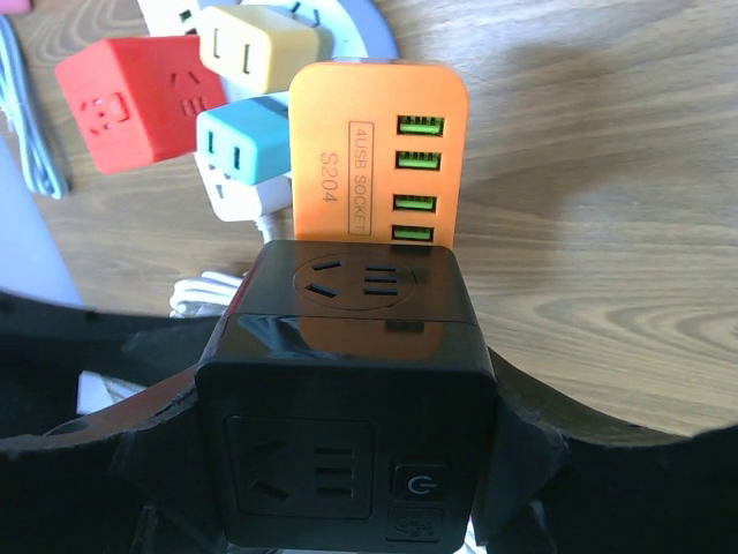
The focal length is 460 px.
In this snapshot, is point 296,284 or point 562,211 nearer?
point 296,284

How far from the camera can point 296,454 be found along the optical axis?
0.095 meters

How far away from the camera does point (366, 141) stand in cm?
12.5

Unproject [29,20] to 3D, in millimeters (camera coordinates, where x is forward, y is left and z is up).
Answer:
(392, 297, 226)

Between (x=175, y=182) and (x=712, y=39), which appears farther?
(x=175, y=182)

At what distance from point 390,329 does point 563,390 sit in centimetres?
20.5

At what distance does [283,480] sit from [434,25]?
205 mm

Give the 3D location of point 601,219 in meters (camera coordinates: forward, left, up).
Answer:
(0.211, -0.107, 0.028)

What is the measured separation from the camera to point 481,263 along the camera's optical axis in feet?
0.841

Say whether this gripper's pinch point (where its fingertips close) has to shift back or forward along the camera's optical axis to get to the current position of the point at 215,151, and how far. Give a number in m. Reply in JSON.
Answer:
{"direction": "forward", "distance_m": 0.079}

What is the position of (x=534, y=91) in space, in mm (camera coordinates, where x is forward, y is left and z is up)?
(203, -73, 84)

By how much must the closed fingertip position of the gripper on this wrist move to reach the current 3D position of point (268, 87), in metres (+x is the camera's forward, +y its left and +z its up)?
(0.043, 0.039, 0.101)

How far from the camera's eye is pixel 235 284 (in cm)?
34.2

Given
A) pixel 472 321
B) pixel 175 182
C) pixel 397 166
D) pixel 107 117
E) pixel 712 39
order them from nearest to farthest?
pixel 472 321 → pixel 397 166 → pixel 712 39 → pixel 107 117 → pixel 175 182

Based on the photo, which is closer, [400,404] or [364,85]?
[400,404]

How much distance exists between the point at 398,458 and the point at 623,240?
170 millimetres

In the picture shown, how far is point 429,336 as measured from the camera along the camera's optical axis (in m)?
0.096

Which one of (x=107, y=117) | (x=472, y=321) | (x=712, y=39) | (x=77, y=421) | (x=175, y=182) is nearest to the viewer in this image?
(x=77, y=421)

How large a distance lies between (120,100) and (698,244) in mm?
278

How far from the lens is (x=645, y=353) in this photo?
0.748 ft

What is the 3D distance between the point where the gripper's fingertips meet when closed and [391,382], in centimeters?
6.3

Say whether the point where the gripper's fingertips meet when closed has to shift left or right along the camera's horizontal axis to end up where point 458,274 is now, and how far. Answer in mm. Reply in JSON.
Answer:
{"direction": "right", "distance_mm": 29}

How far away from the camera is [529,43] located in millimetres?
195

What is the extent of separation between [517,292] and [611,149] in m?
0.088

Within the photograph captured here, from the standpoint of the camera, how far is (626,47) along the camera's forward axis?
0.583 feet

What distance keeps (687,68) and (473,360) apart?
16.1 centimetres

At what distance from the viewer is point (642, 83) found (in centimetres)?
18.0
